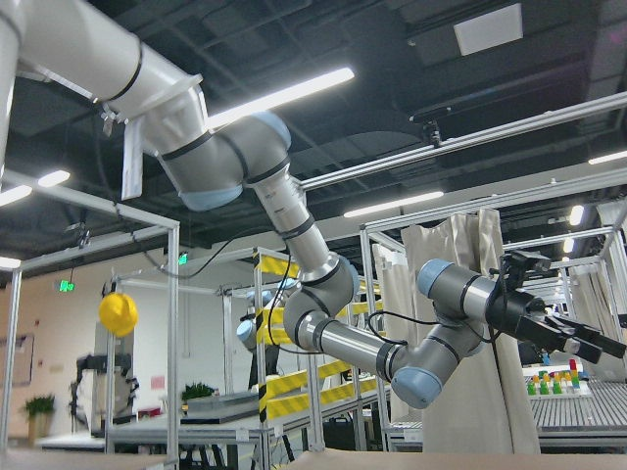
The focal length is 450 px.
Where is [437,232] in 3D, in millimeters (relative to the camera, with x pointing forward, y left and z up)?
(2049, -555, 5)

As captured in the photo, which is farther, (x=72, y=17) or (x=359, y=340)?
(x=359, y=340)

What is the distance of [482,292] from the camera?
734 millimetres

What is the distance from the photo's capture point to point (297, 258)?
3.535 ft

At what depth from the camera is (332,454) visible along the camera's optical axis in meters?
1.39

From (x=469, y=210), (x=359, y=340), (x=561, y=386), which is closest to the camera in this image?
(x=359, y=340)

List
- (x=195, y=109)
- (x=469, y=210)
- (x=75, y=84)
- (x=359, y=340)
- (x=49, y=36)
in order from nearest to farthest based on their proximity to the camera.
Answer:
1. (x=49, y=36)
2. (x=75, y=84)
3. (x=195, y=109)
4. (x=359, y=340)
5. (x=469, y=210)

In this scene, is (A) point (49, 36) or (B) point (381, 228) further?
(B) point (381, 228)

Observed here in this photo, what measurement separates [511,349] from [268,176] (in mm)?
1257

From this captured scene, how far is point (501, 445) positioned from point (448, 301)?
1.21m

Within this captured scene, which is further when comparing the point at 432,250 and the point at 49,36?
the point at 432,250

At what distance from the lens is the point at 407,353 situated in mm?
802

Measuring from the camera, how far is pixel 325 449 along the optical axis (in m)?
1.46

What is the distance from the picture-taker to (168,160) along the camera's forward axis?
0.86m

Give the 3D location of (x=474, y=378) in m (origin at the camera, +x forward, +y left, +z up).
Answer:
(1.791, -0.632, -0.573)

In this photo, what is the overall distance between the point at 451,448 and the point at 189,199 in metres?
1.51

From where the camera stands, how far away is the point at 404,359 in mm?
796

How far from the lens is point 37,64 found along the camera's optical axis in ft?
2.13

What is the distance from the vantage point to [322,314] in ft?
3.44

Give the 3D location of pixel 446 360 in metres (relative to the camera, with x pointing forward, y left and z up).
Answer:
(0.762, -0.221, -0.214)

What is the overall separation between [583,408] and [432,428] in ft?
2.32

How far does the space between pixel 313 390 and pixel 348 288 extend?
57.9cm

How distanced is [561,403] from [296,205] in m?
1.91
